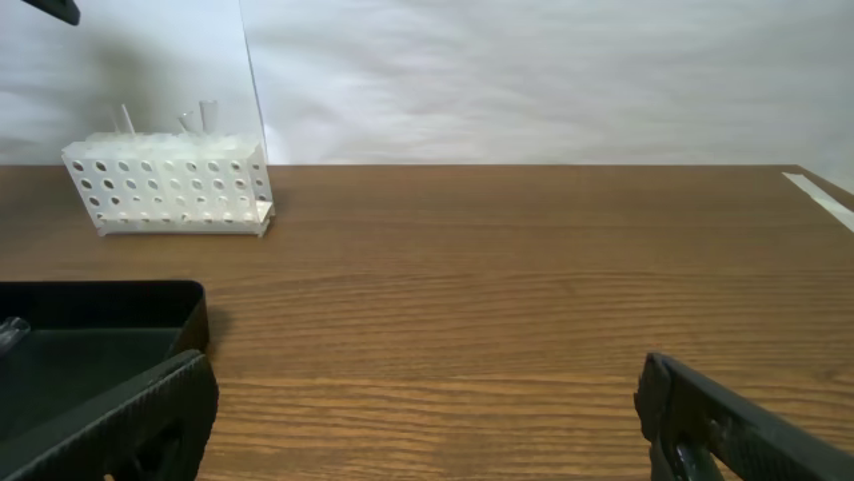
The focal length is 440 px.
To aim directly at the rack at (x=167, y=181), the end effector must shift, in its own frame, down.
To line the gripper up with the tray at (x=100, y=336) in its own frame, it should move 259 millimeters to the left and 151 millimeters down.
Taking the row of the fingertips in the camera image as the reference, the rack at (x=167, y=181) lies above it.
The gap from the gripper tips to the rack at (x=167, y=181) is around 441 millimeters.
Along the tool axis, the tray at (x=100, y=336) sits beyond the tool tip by 188 millimeters.
